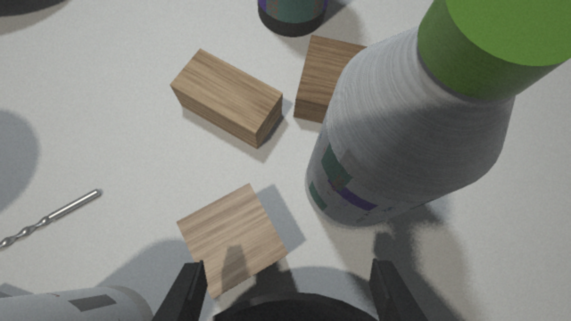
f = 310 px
distance from camera to the block near <227, 97>: 0.190m
the cube near <232, 239> observed depth: 0.151m
measured depth of the bottle near <430, 107>: 0.080m
nearest to cam (the spot at <250, 268>|the spot at <517, 111>): the spot at <250, 268>
the spot at <19, 118> camera distance: 0.209m
the spot at <232, 111> depth estimate: 0.187m
range to the spot at <123, 256>: 0.184m
range to the spot at <325, 292>: 0.182m
